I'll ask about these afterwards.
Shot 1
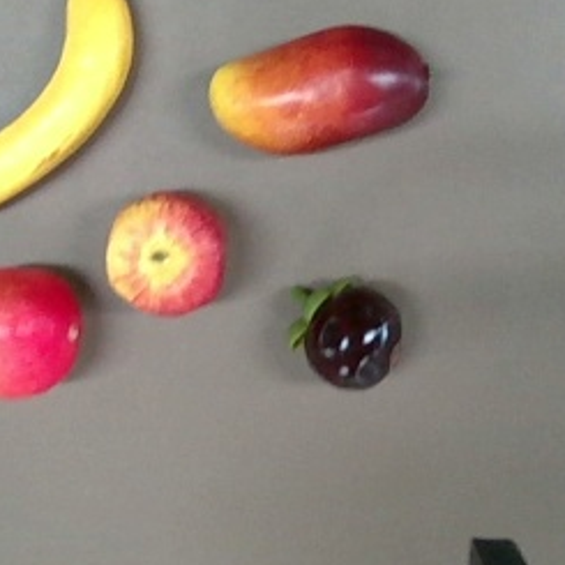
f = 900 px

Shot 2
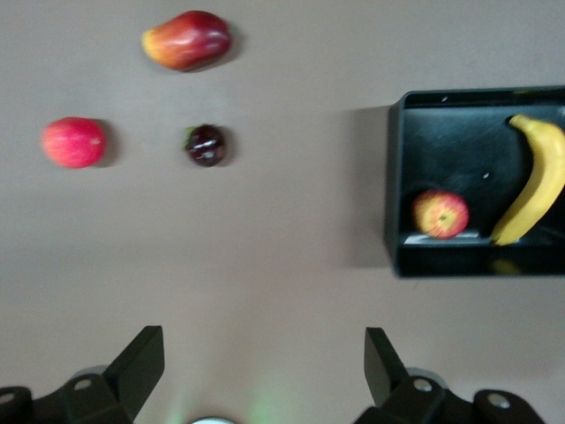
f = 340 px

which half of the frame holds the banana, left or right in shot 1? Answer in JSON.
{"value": "left"}

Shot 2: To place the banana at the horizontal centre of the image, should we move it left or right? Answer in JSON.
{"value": "left"}

